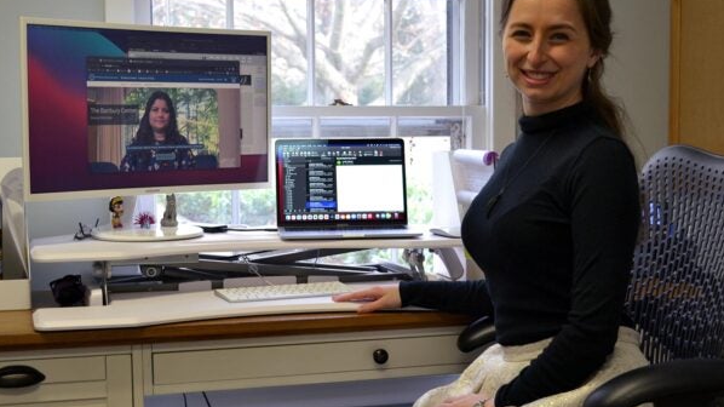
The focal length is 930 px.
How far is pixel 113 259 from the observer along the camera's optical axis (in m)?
2.05

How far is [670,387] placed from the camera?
130cm

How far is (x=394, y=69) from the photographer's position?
8.74 feet

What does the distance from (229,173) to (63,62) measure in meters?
0.47

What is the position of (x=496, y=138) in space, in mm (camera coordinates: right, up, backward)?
(385, 185, -2654)

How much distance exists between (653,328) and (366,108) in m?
1.19

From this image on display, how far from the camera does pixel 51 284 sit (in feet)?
7.03

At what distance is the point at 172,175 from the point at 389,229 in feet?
1.78

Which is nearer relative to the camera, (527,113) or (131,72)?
(527,113)

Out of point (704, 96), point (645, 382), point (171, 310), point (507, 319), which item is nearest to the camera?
point (645, 382)

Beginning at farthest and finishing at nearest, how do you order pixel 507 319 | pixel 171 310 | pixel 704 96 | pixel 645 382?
1. pixel 704 96
2. pixel 171 310
3. pixel 507 319
4. pixel 645 382

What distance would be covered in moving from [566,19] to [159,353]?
1016 millimetres

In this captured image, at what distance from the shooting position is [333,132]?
2.64 meters

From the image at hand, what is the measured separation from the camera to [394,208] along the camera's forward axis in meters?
2.35

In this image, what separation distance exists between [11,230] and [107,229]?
0.79 ft

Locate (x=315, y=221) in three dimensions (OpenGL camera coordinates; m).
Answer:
(-0.12, -0.04, -2.31)

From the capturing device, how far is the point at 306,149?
2.33m

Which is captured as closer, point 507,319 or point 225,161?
point 507,319

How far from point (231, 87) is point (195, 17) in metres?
0.38

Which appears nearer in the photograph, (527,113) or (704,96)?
(527,113)

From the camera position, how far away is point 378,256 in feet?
8.84

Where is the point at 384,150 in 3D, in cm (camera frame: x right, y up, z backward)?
(6, 13, -236)

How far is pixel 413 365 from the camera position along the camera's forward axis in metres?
2.01
